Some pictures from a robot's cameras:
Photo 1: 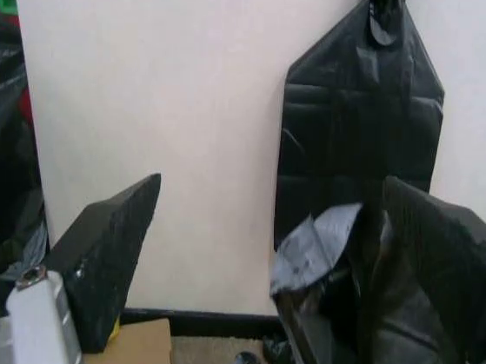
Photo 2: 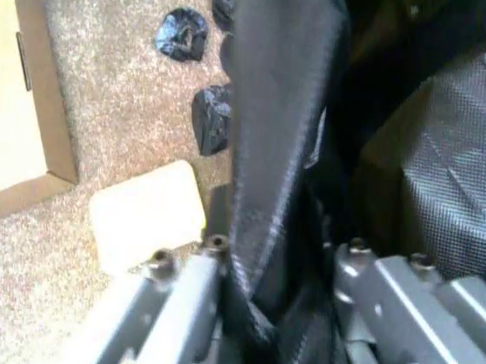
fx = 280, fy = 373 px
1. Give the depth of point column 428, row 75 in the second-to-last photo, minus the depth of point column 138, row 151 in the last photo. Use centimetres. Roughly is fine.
15 cm
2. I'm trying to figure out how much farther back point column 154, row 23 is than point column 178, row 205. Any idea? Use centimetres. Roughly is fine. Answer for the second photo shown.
5 cm
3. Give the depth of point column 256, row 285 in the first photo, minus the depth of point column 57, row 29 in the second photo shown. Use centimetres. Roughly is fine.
27 cm
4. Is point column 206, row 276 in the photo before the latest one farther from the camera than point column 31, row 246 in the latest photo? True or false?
True
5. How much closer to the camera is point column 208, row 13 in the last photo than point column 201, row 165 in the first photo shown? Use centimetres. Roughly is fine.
16 cm
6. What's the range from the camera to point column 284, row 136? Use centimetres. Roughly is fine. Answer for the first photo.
48 cm
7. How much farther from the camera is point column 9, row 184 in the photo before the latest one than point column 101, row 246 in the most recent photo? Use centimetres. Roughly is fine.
15 cm
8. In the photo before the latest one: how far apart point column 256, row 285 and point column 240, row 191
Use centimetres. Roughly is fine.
18 cm
